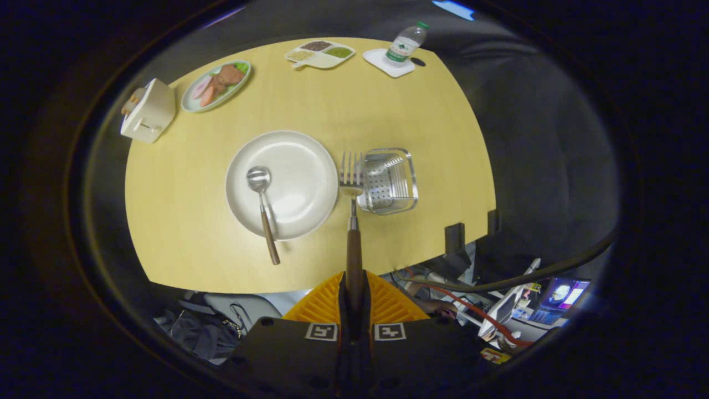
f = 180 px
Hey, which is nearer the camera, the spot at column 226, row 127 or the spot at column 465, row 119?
spot at column 226, row 127
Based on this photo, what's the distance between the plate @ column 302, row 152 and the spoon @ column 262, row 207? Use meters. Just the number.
0.133
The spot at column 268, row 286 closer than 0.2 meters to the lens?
no
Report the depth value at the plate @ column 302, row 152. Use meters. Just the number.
0.308
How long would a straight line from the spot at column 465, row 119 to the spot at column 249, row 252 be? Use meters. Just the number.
0.665
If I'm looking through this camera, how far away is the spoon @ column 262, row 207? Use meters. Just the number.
0.276
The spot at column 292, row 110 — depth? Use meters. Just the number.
0.310
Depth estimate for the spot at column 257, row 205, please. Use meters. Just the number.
0.294
